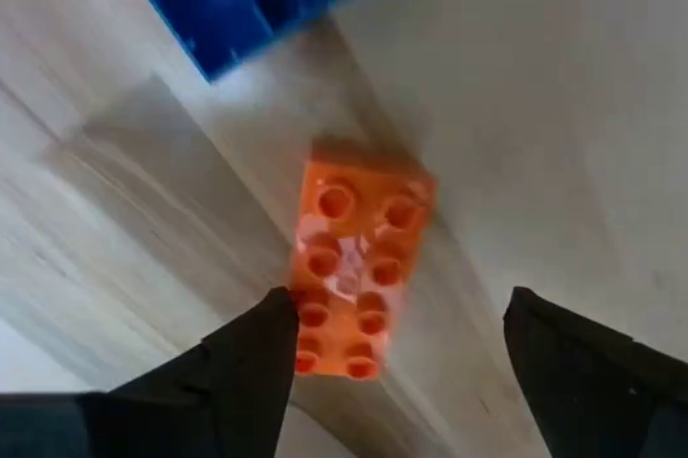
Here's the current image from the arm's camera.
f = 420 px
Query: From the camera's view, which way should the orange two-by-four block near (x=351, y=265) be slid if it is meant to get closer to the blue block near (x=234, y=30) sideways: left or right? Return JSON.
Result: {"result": "left"}
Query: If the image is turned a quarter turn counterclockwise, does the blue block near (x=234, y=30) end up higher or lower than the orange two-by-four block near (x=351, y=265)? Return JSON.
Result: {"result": "lower"}
